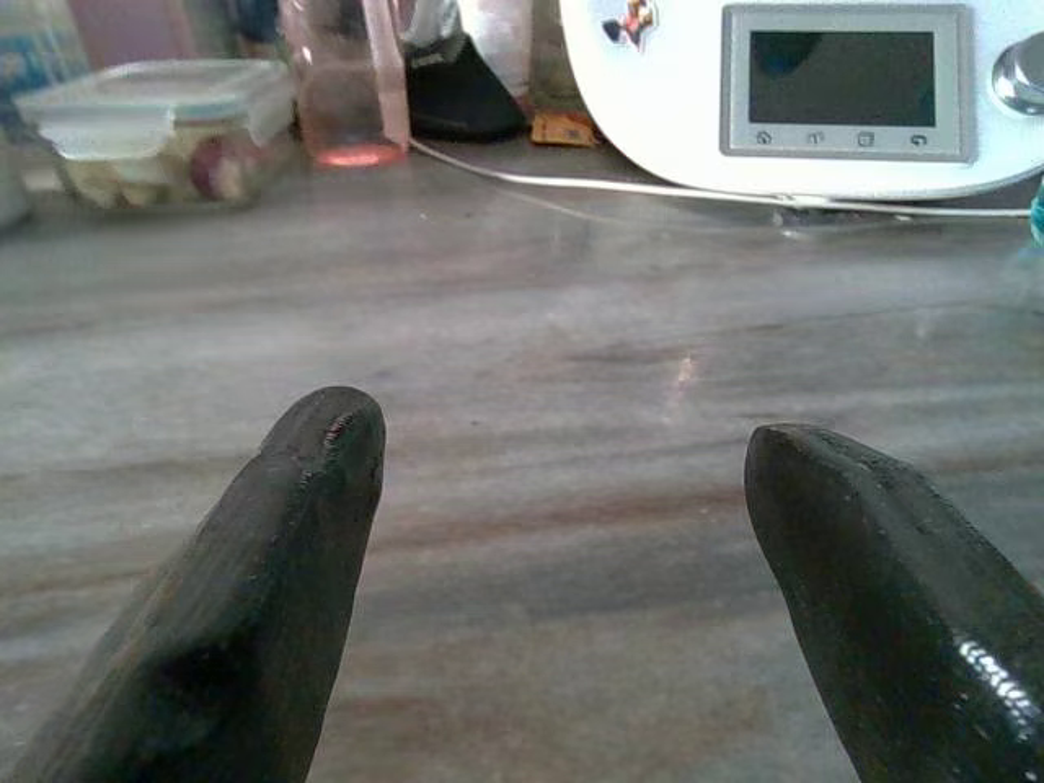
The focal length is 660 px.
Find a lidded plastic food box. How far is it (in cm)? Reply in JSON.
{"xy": [155, 129], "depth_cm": 32.8}
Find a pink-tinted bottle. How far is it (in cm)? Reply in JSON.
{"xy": [345, 84], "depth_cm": 44.0}
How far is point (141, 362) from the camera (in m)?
0.22
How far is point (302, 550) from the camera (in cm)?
6.7
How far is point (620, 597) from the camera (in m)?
0.14
